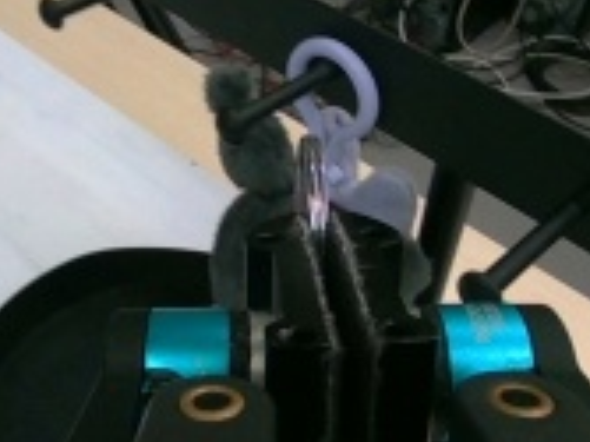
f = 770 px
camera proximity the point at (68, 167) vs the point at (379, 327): The point at (379, 327).
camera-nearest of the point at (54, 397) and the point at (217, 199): The point at (54, 397).
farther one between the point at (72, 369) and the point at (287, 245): The point at (72, 369).
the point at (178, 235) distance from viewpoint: 39 centimetres.
